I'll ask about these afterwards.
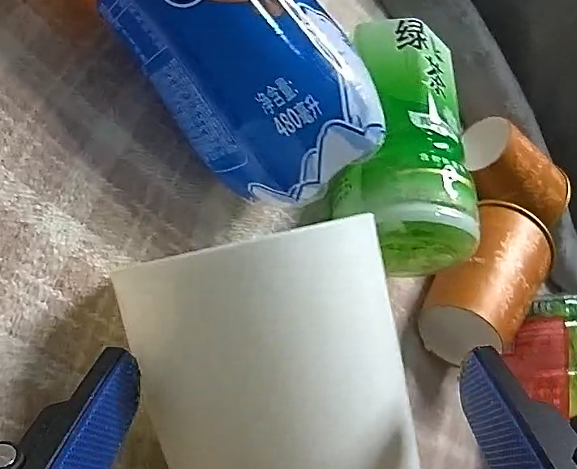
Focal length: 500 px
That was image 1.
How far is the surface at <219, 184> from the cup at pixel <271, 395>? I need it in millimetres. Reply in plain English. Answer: ~99 mm
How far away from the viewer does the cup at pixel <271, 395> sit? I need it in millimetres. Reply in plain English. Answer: I'd say 105 mm.
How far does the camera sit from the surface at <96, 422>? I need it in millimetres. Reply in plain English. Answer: Somewhere near 94 mm.
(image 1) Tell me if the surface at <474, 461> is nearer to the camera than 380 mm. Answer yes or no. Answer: yes
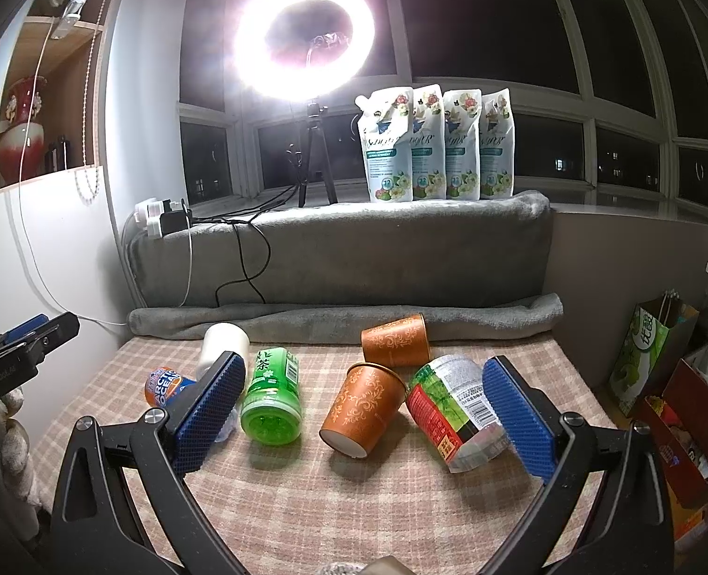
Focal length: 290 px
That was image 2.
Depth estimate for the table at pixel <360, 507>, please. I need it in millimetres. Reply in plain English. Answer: Roughly 199 mm from the viewpoint.
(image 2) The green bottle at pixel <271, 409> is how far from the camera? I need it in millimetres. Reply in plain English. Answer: 254 mm.
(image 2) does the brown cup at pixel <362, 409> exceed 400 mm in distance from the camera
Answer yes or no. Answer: no
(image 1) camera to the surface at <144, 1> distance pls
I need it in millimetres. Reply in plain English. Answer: Roughly 126 mm from the viewpoint.
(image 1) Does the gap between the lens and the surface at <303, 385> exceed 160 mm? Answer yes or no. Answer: no
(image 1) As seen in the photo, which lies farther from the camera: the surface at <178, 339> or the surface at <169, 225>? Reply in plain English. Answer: The farther one is the surface at <169, 225>.
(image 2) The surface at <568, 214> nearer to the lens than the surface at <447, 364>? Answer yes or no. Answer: no
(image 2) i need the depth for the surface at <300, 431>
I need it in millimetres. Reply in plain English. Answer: Maybe 270 mm.
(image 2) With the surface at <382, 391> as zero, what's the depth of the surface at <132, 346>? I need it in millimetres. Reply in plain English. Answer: Depth difference is 193 mm.
